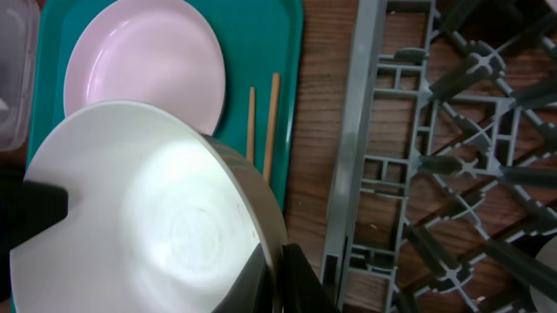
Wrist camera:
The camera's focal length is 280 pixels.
**Find which of the surface at column 313, row 119 and the surface at column 262, row 230 lies farther from the camera.**
the surface at column 313, row 119

**Find which of the surface at column 397, row 228 and the surface at column 37, row 264 lies farther from the camera.**
the surface at column 397, row 228

**Find which of the surface at column 216, row 232 and the surface at column 530, row 136 lies farther from the camera.**
the surface at column 530, row 136

**I need to know: is the surface at column 467, row 65 over 26 cm from the camera?**
nope

